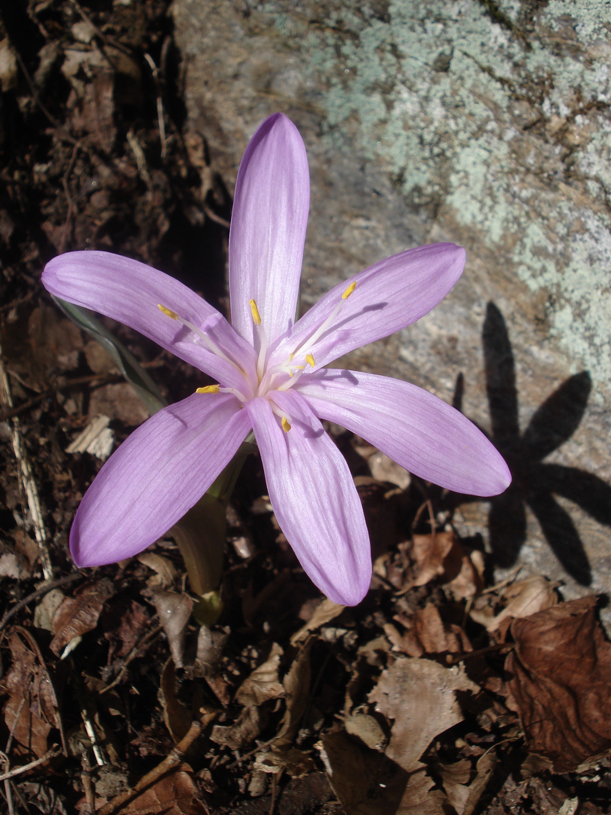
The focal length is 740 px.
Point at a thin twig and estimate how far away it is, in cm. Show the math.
Position in the image: (159, 102)
Edge pixels: (149, 54), (165, 157)
Span in pixels = sqrt((165 - 149)**2 + (157 - 54)**2) = 104 px
Real span ~ 2.5 cm
Depth = focal length * real span / span in pixels = 740 * 2.5 / 104 = 17.8 cm
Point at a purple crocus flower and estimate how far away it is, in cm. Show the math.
Position in the image: (275, 382)
Edge pixels: (258, 129), (331, 598)
Span in pixels = sqrt((331 - 258)**2 + (598 - 129)**2) = 475 px
Real span ~ 7.7 cm
Depth = focal length * real span / span in pixels = 740 * 7.7 / 475 = 12.0 cm
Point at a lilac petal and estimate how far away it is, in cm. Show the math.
Position in the image: (268, 229)
Edge pixels: (253, 343), (279, 113)
Span in pixels = sqrt((279 - 253)**2 + (343 - 113)**2) = 231 px
Real span ~ 4.0 cm
Depth = focal length * real span / span in pixels = 740 * 4.0 / 231 = 12.8 cm
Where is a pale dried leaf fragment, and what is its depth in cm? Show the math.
Position in the image: (419, 705)
Edge pixels: (396, 761), (435, 663)
Span in pixels = sqrt((435 - 396)**2 + (761 - 663)**2) = 105 px
Real span ~ 2.0 cm
Depth = focal length * real span / span in pixels = 740 * 2.0 / 105 = 14.1 cm
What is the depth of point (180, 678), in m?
0.135
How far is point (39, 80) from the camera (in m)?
0.170
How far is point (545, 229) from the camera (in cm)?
14.1
